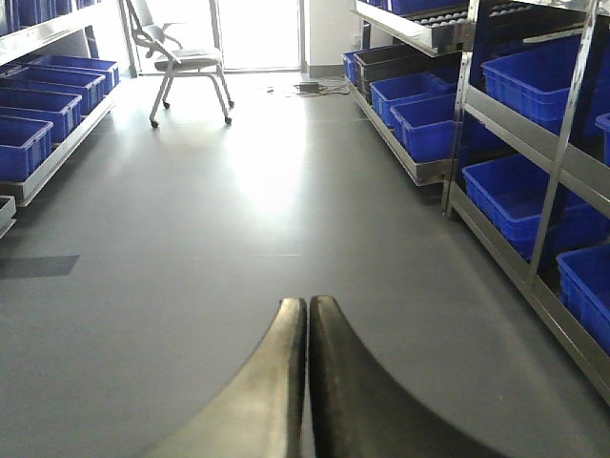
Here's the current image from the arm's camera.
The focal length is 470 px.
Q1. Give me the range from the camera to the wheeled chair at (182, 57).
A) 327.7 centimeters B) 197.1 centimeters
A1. A

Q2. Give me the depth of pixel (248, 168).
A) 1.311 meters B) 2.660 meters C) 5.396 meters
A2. B

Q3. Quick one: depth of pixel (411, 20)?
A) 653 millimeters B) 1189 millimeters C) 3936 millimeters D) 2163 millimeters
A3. D

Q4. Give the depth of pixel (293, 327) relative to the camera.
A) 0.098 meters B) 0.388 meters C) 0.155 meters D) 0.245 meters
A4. A

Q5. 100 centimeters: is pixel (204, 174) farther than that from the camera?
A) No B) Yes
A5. B

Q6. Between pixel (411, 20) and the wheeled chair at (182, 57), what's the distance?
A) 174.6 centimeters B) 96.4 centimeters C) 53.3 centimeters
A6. A

